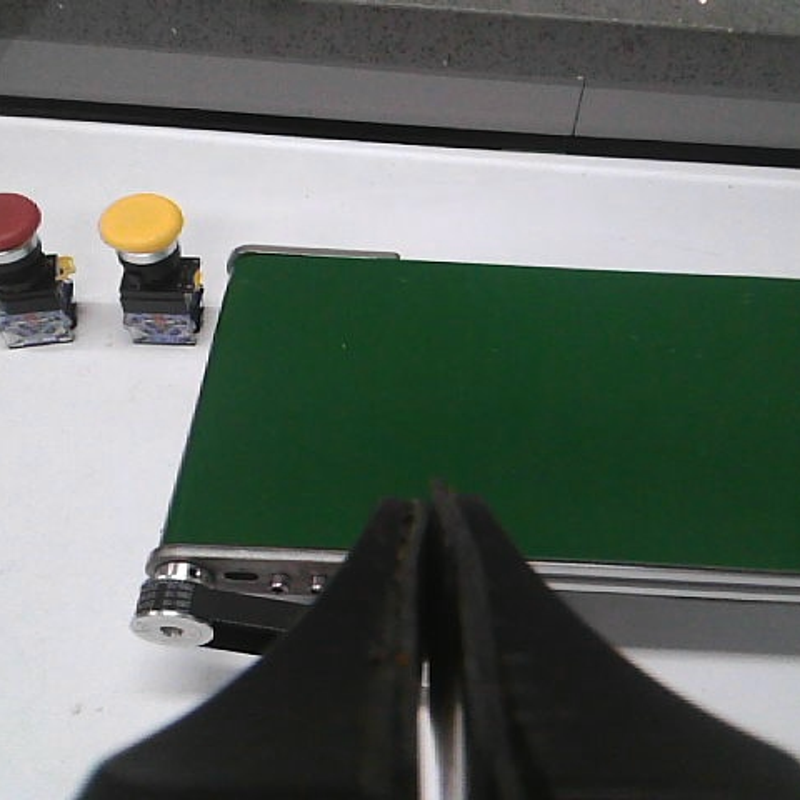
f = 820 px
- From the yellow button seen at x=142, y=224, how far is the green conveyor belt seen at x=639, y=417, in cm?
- 24.0 cm.
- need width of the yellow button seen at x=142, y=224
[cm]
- 3.7 cm.
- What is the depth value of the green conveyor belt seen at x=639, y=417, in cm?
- 33.3 cm.
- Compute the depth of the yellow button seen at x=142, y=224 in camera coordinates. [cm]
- 38.2 cm.
